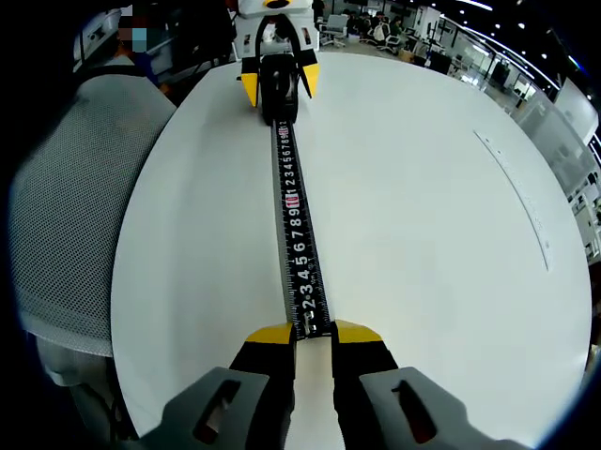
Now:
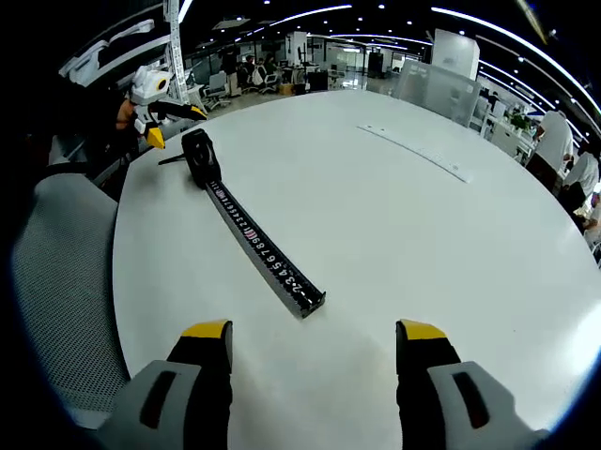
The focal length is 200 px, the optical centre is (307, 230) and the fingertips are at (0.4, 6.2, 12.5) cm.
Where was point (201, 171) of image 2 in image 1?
[274, 104]
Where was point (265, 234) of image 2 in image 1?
[307, 210]
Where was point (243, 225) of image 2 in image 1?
[290, 184]
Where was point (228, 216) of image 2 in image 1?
[278, 166]
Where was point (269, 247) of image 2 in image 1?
[305, 230]
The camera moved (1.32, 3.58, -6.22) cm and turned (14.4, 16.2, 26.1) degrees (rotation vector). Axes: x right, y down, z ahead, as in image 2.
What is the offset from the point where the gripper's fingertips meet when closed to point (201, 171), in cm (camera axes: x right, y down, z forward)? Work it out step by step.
Same point in image 1: (274, 104)
Lens distortion: too large to triangulate
Estimated depth ≈ 26.6 cm
Right of the camera ≈ -16.3 cm
Down from the camera ≈ -9.2 cm
From the fingertips = (right, down, depth) - fingertips = (-16.3, -9.2, 26.6) - (0.4, 6.2, 12.5) = (-16.7, -15.4, 14.1) cm
Would closing now pinch that exact spot? no
